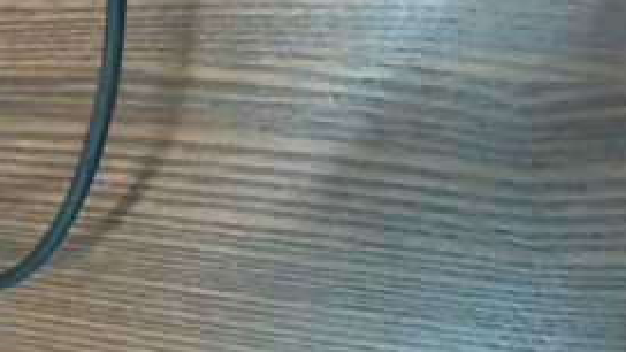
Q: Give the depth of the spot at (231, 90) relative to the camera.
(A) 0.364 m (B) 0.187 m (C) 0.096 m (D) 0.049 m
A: (B) 0.187 m
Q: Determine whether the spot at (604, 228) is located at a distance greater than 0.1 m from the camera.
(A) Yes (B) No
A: (A) Yes
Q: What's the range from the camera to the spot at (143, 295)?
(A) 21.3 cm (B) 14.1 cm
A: (A) 21.3 cm
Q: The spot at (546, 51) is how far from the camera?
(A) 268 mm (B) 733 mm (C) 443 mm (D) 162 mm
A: (D) 162 mm
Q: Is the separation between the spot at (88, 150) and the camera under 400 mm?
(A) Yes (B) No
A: (A) Yes
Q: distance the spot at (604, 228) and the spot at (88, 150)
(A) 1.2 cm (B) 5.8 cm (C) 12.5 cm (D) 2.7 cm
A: (C) 12.5 cm
